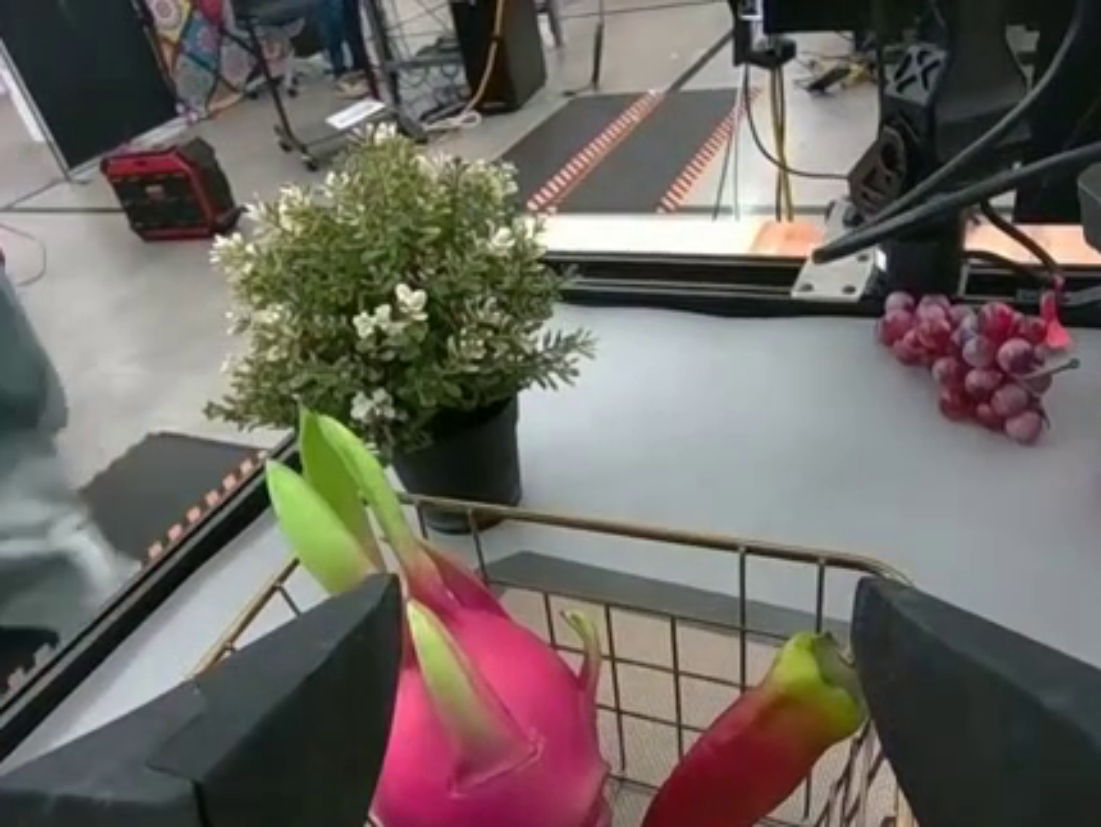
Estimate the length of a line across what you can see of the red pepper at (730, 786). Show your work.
Physical span ≈ 3.3 cm
Opposite edges: (690, 747), (763, 818)
Span in the image = √((763 - 690)² + (818 - 747)²) = 102 px
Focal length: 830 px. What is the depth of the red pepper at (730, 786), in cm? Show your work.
Distance = focal length · physical span / span in the image = 830 · 3.3 / 102 = 26.9 cm
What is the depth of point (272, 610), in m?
0.467
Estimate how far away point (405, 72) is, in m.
4.247
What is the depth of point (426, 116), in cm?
404.5
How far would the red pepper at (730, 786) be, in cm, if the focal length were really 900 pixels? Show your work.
Distance = focal length · physical span / span in the image = 900 · 3.3 / 102 = 29.1 cm
